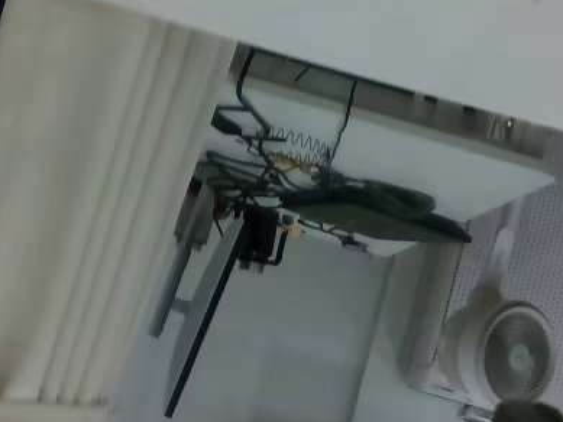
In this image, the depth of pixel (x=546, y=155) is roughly 1122 millimeters.
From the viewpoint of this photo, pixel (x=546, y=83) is 607 millimeters away.
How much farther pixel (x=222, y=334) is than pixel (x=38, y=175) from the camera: 1967 millimeters.
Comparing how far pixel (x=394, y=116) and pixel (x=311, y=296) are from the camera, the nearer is pixel (x=394, y=116).
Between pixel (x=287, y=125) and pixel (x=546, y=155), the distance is 351 millimeters.
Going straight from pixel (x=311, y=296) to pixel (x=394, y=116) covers 1609 millimeters.
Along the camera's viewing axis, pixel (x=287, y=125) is 1251 millimeters out.
